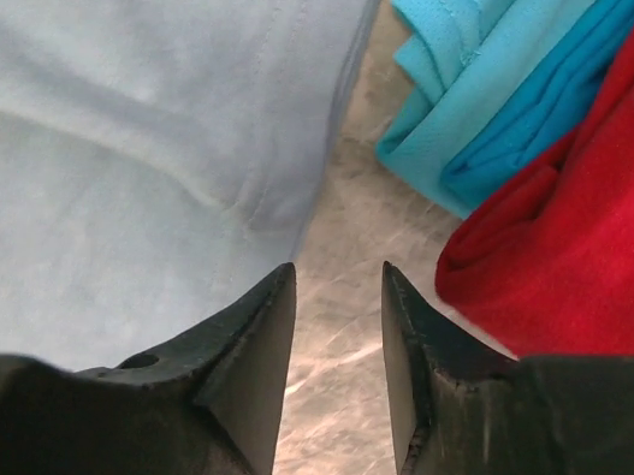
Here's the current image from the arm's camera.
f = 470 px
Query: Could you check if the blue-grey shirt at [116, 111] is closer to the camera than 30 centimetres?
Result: yes
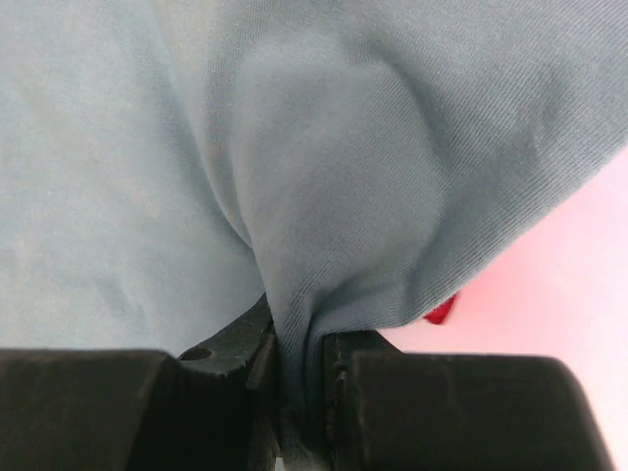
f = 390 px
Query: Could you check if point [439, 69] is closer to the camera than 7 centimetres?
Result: no
